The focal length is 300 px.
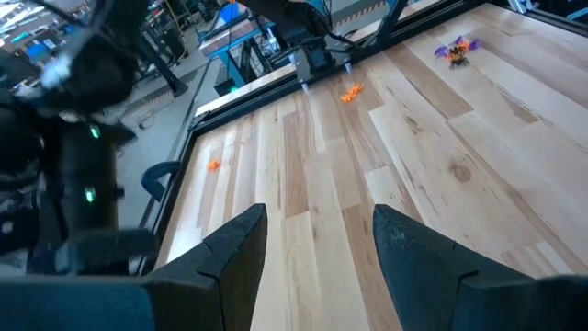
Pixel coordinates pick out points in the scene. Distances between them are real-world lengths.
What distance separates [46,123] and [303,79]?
523mm

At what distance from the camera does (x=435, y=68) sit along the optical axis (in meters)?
0.530

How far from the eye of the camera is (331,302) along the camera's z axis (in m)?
0.315

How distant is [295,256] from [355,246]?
7.8 centimetres

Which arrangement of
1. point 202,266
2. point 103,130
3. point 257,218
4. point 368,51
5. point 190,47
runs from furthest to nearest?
1. point 190,47
2. point 368,51
3. point 103,130
4. point 257,218
5. point 202,266

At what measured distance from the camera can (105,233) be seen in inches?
7.61

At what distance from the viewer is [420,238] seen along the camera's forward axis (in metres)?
0.077

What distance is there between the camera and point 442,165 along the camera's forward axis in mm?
376

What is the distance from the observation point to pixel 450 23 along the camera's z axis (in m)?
0.618

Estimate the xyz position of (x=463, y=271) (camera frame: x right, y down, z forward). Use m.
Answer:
(0.035, 0.022, 0.062)

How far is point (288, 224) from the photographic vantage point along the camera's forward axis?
1.378ft

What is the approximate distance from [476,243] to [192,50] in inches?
236.81

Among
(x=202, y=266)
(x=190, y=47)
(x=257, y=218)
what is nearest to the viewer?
(x=202, y=266)

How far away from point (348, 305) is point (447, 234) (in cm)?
12.8

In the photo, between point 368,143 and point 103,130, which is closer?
point 103,130

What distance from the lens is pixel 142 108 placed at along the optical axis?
186.82 inches

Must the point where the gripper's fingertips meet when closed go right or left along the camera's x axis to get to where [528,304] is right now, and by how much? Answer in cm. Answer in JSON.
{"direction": "right", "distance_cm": 2.5}

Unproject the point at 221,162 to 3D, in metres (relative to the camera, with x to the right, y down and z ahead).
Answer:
(-0.156, -0.012, 0.629)

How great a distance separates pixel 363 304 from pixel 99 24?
37.1 centimetres

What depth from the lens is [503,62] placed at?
0.462 metres

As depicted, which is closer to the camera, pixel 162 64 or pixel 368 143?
pixel 368 143

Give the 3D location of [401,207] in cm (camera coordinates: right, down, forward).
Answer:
(12.9, 4.8, 36.0)

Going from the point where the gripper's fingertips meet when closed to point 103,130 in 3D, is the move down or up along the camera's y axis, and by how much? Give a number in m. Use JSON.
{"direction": "up", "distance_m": 0.054}

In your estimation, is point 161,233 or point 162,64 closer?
point 161,233

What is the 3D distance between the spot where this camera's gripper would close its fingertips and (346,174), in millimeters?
339

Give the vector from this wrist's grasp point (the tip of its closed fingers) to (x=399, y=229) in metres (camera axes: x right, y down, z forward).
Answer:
(0.019, -0.002, -0.025)

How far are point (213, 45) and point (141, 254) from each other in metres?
1.660
